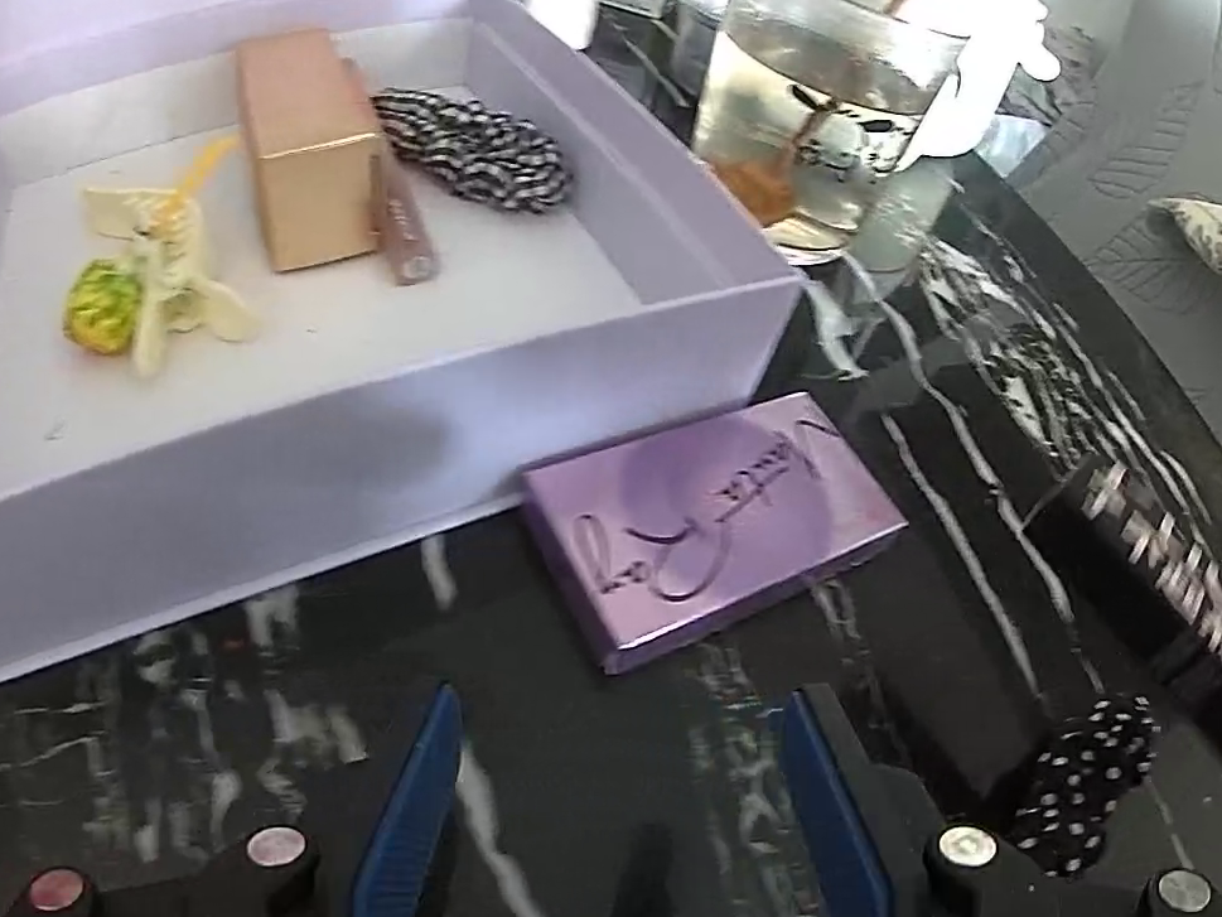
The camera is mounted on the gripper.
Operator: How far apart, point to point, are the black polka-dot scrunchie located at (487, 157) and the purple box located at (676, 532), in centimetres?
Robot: 15.2 cm
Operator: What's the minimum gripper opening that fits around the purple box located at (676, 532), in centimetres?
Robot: 5.1 cm
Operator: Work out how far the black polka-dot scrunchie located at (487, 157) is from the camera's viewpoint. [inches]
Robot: 9.7 in
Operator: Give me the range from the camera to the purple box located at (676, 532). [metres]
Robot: 0.182 m
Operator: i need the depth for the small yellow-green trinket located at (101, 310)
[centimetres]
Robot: 17.7 cm
